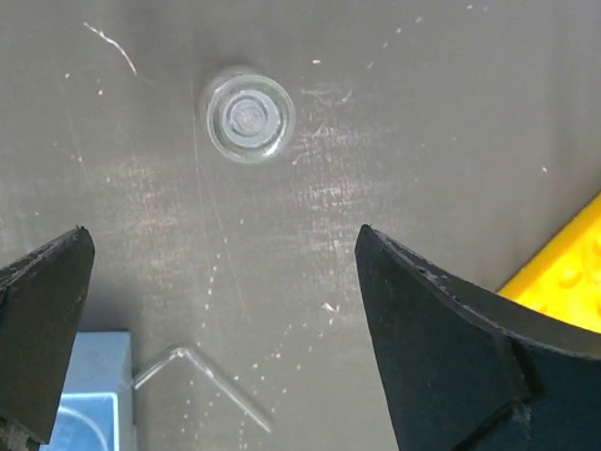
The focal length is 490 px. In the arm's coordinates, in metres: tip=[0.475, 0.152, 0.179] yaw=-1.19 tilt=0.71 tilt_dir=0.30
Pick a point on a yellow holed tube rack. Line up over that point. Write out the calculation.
Yellow holed tube rack: pixel (580, 281)
Going straight down, the gripper lands at: (210, 163)
Offset right in the image ≈ 0.253 m
Offset up in the image ≈ -0.081 m
Image right, in the arm's axes = (cos(yaw), sin(yaw)) = (cos(-1.19), sin(-1.19)) = (0.372, -0.928)
Image up, in the arm's axes = (-sin(yaw), cos(yaw)) = (0.928, 0.372)
Move = offset right × image right + offset up × image up = 0.253 × (0.372, -0.928) + (-0.081) × (0.928, 0.372) = (0.019, -0.265) m
New position = tip + move = (0.475, 0.152) + (0.019, -0.265) = (0.494, -0.113) m
Distance to move = √(0.019² + (-0.265)²) = 0.266 m
Lined up before the move (within 0.02 m)? 0.266 ≥ 0.02, so no
